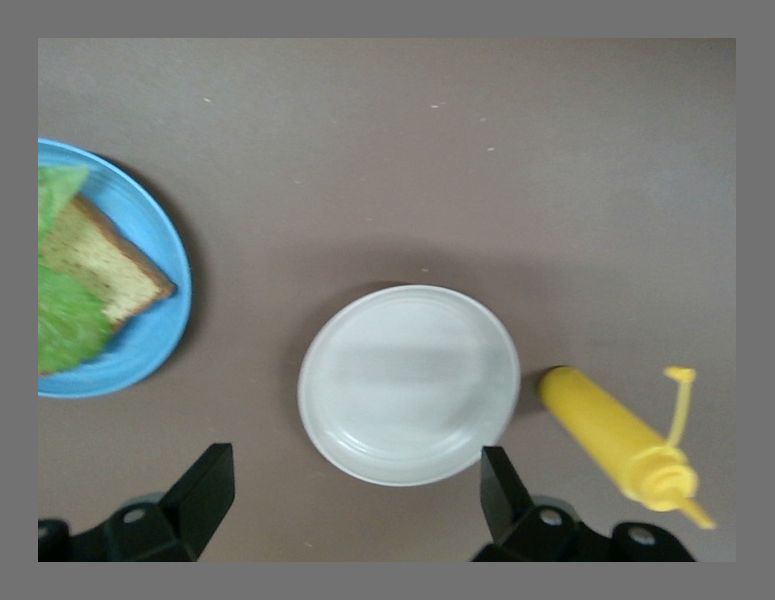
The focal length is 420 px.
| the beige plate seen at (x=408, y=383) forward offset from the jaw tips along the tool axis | 23.0 cm |
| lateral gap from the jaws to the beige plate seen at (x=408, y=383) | right by 3.0 cm |
